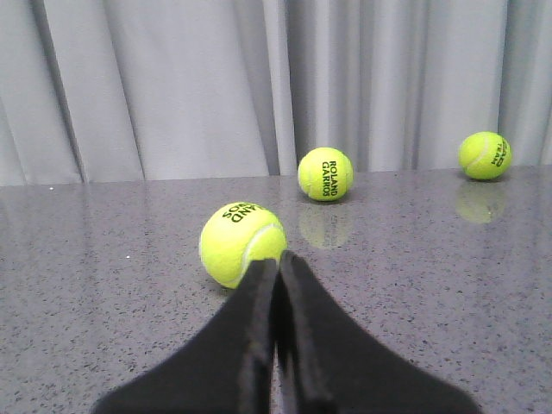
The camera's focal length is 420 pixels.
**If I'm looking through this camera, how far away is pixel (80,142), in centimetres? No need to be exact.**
roughly 65 cm

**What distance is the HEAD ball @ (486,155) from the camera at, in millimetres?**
roughly 556 mm

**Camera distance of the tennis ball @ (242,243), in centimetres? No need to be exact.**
roughly 31 cm

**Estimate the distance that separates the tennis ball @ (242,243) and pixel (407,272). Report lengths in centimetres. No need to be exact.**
roughly 14 cm

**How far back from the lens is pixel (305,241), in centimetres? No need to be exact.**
roughly 42 cm

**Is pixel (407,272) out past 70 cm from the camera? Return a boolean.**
false

